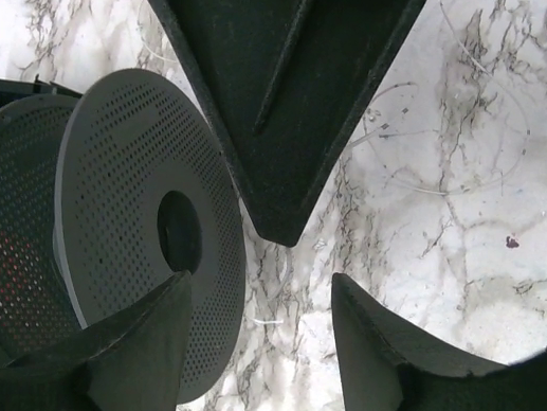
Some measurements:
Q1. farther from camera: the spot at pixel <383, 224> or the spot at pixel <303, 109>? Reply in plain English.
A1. From the camera's viewpoint, the farther of the spot at pixel <383, 224> and the spot at pixel <303, 109> is the spot at pixel <383, 224>.

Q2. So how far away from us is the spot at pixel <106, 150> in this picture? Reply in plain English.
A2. The spot at pixel <106, 150> appears at a camera distance of 22.1 cm.

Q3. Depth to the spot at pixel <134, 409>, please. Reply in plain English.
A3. The spot at pixel <134, 409> lies at roughly 8.8 cm from the camera.

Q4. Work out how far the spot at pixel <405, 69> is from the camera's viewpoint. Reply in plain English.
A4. From the viewpoint of this photo, the spot at pixel <405, 69> is 32.1 cm away.

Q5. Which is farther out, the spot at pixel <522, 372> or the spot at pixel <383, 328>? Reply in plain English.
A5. From the camera's viewpoint, the farther of the spot at pixel <522, 372> and the spot at pixel <383, 328> is the spot at pixel <383, 328>.

